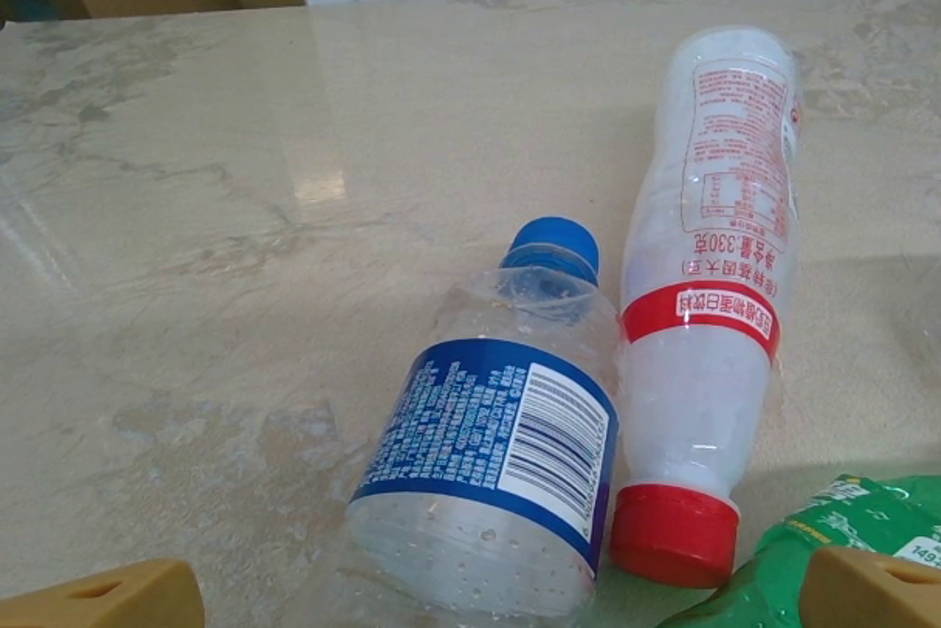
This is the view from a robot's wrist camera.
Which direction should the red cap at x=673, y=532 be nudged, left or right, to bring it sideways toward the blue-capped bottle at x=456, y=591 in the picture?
left
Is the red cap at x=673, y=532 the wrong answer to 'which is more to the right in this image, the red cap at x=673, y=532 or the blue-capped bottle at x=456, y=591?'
no
